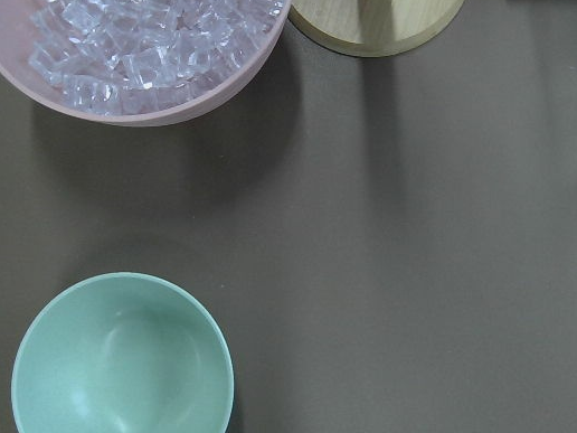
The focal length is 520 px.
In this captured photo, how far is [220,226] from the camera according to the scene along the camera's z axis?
0.378 m

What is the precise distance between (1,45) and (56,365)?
20.5 centimetres

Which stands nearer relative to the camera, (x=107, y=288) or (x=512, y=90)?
(x=107, y=288)

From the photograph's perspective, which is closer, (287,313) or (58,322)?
(58,322)

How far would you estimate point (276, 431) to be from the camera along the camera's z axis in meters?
0.362

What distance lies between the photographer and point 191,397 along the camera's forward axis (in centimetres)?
36.4

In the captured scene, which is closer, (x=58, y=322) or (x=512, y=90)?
(x=58, y=322)

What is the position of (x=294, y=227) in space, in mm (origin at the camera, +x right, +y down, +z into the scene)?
(4, 8, 375)

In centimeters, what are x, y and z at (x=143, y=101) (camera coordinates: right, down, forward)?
(-8.9, -7.1, 31.7)

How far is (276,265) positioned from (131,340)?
0.384 ft

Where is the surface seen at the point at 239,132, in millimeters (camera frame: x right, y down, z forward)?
(-36, -63, 384)

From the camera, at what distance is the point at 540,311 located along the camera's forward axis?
36.1cm

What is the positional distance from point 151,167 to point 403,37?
208 millimetres

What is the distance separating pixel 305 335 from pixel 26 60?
0.842ft

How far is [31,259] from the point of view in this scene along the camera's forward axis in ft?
1.248

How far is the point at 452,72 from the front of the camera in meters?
0.381

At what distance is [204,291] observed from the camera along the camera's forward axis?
37.5 cm

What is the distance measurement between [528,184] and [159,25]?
0.281 meters

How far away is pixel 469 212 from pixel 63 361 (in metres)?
0.298

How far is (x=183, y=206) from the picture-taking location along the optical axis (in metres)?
0.380

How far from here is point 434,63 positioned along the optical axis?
38.3 centimetres
